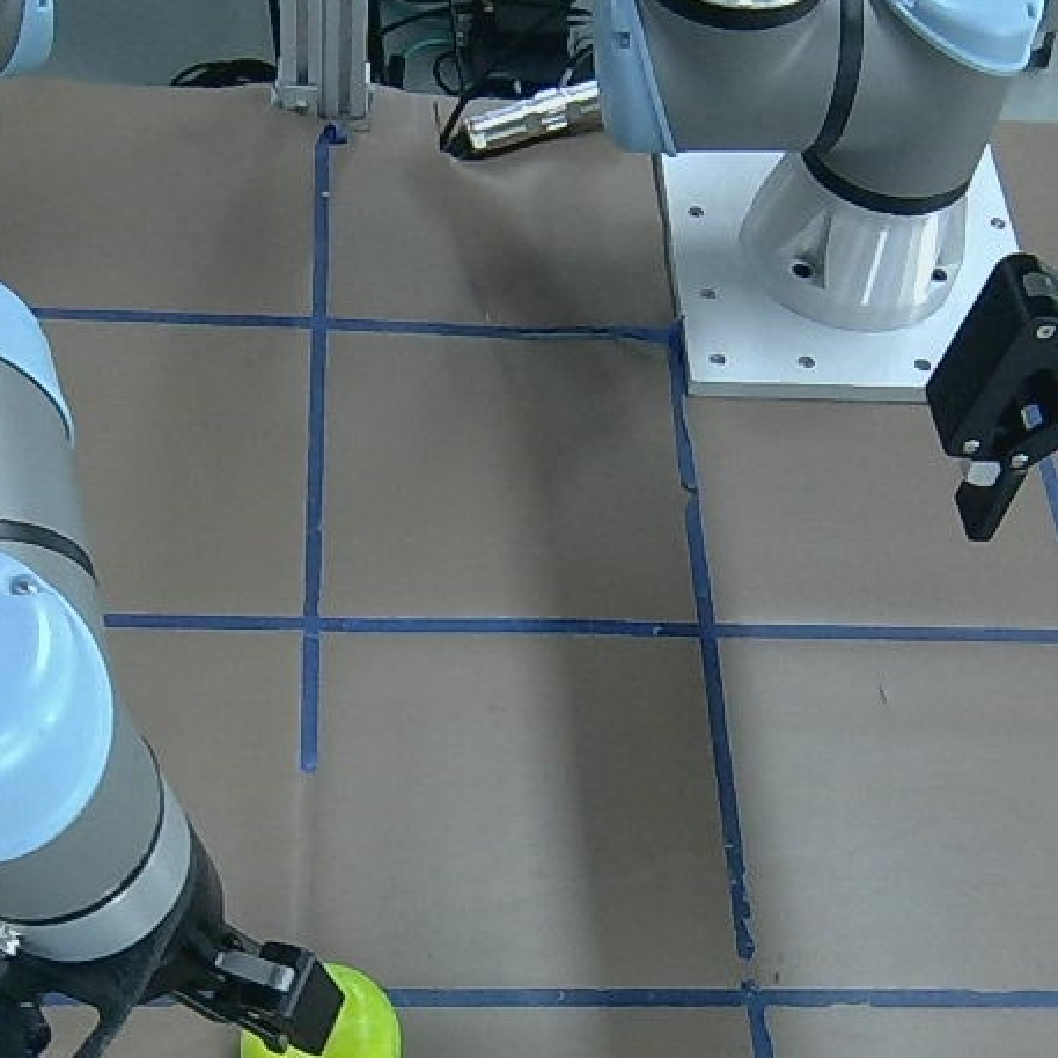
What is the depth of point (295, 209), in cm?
114.5
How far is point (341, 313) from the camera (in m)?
1.101
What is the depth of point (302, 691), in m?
0.947
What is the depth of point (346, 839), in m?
0.900
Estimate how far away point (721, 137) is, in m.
0.970
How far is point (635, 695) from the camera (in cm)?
95.3
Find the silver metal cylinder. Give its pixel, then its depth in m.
(545, 112), 1.181 m
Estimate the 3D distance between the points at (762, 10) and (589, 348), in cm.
25.1
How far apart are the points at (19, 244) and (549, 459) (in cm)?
40.2
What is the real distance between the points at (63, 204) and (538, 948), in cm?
65.0
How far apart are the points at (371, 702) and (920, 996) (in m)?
0.347
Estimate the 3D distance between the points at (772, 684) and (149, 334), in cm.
47.4
